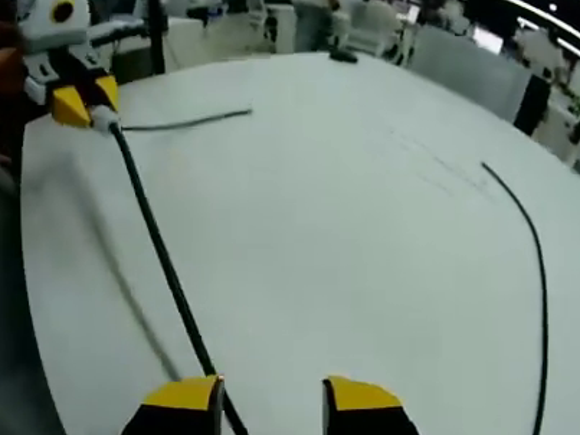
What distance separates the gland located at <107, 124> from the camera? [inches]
Roughly 7.9 in.

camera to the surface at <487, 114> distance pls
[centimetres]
Roughly 81.1 cm.

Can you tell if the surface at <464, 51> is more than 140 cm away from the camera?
No.

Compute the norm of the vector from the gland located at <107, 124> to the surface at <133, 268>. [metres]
Roughly 0.133 m.

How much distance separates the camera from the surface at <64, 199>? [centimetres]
Roughly 31.9 cm.

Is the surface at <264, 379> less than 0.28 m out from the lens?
Yes.

